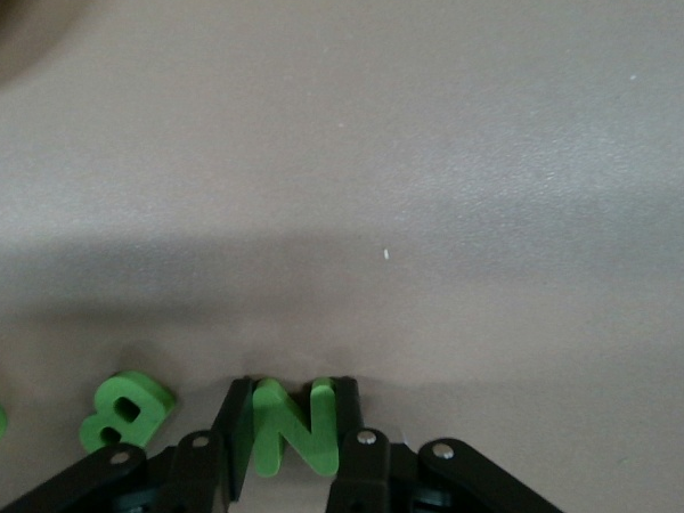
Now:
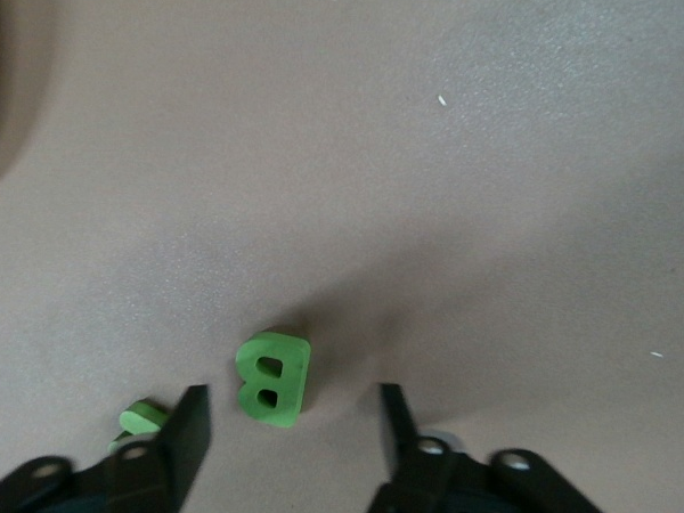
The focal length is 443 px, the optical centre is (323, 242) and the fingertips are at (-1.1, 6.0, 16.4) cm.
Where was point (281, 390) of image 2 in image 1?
[126, 434]
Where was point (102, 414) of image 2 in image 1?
out of view
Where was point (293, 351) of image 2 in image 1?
[155, 405]
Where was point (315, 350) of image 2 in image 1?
[175, 413]
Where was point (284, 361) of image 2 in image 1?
[142, 411]
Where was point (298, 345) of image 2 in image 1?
[162, 403]
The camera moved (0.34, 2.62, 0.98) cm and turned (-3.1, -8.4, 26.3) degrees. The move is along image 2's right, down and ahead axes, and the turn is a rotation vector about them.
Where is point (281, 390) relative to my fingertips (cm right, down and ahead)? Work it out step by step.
In image 1: (126, 434)
Lens distortion: small
With the camera's turn undone = (126, 434) rotated by (3.1, 8.4, -26.3) degrees = (293, 449)
Shift in y = 449 − 390 = 59 px
Pixels from centre = 449 − 242 = 207 px
Depth = (focal length × move down − pixels from centre × move ahead) / shift = (443 × 2.62 − 207 × 0.98) / 59 = (1160.66 − 202.86) / 59 = 957.8 / 59 = 16.2 cm
Right of the camera = (x − centre x) × depth / focal length = (281 − 323) × 16.2 / 443 = -1.5 cm
Down from the camera = (y − centre y) × depth / focal length = (390 − 242) × 16.2 / 443 = 5.4 cm
Offset = (right, down, depth) − fingertips = (-1.5, 5.4, 16.2) − (-1.1, 6.0, 16.4) = (-0.4, -0.6, -0.2) cm
Between the fingers? yes
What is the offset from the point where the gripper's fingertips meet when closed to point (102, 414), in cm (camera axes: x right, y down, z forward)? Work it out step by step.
In image 1: out of view, so can't triangulate
Depth by eye ≈ 17.7 cm
Right of the camera = (x − centre x) × depth / focal length = (102 − 323) × 17.7 / 443 = -8.8 cm
Down from the camera = (y − centre y) × depth / focal length = (414 − 242) × 17.7 / 443 = 6.9 cm
Offset = (right, down, depth) − fingertips = (-8.8, 6.9, 17.7) − (-1.1, 6.0, 16.4) = (-7.7, 0.9, 1.3) cm
Between the fingers? no
